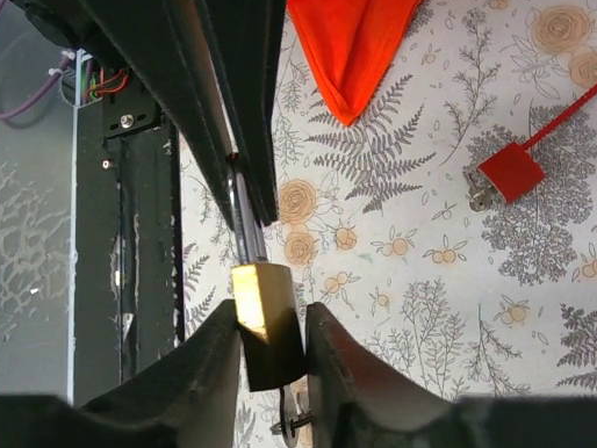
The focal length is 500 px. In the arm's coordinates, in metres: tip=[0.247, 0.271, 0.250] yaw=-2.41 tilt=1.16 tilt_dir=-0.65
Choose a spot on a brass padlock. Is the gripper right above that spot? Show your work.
Brass padlock: at (261, 294)
Going straight down, the gripper lands at: (273, 313)
Error right in the image ~ 0.009 m, after correcting for the viewing angle (in raw pixels, the point is left of the landing spot)
Error up in the image ~ 0.001 m
Image right, in the arm's axes = (cos(yaw), sin(yaw)) = (cos(-2.41), sin(-2.41)) = (-0.744, -0.668)
Image up, in the arm's axes = (-sin(yaw), cos(yaw)) = (0.668, -0.744)
Move = error right * image right + error up * image up = 0.009 * (-0.744, -0.668) + 0.001 * (0.668, -0.744) = (-0.006, -0.007) m
Goal = tip + move = (0.247, 0.271) + (-0.006, -0.007) = (0.241, 0.264) m
Distance to move = sqrt((-0.006)**2 + (-0.007)**2) = 0.009 m
Lined up (within 0.02 m)? 0.009 < 0.02, so yes
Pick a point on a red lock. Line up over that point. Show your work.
Red lock: at (512, 175)
Going straight down, the gripper lands at: (273, 313)
Error right in the image ~ 0.080 m
Error up in the image ~ 0.115 m
Image right, in the arm's axes = (cos(yaw), sin(yaw)) = (cos(-2.41), sin(-2.41)) = (-0.744, -0.668)
Image up, in the arm's axes = (-sin(yaw), cos(yaw)) = (0.668, -0.744)
Move = error right * image right + error up * image up = 0.080 * (-0.744, -0.668) + 0.115 * (0.668, -0.744) = (0.017, -0.139) m
Goal = tip + move = (0.247, 0.271) + (0.017, -0.139) = (0.264, 0.132) m
Distance to move = sqrt(0.017**2 + (-0.139)**2) = 0.140 m
Lined up before moving (within 0.02 m)? 0.140 >= 0.02, so no
